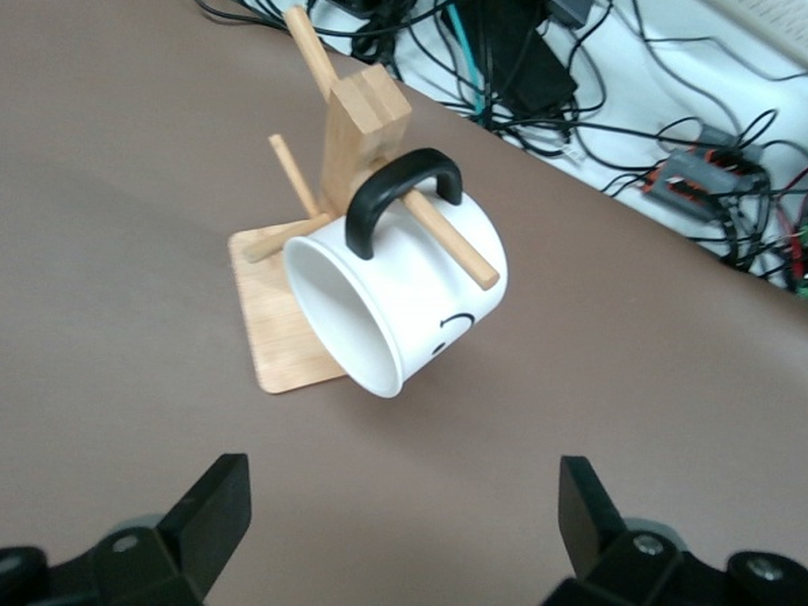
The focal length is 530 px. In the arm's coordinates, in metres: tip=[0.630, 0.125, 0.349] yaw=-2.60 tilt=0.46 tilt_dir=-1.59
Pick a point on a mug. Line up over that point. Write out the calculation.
Mug: pixel (386, 299)
Where the gripper would land: (332, 462)
Gap right in the picture ≈ 0.003 m
Gap up in the picture ≈ 0.074 m
Picture right, in the arm's axes = (cos(yaw), sin(yaw)) = (cos(-2.60), sin(-2.60)) = (-0.857, -0.516)
Picture up, in the arm's axes = (-sin(yaw), cos(yaw)) = (0.516, -0.857)
Move = gap right × picture right + gap up × picture up = 0.003 × (-0.857, -0.516) + 0.074 × (0.516, -0.857) = (0.036, -0.065) m
Goal = tip + move = (0.630, 0.125) + (0.036, -0.065) = (0.666, 0.060) m
Distance to move = √(0.036² + (-0.065)²) = 0.074 m
Lined up already (within 0.02 m)? 0.074 ≥ 0.02, so no
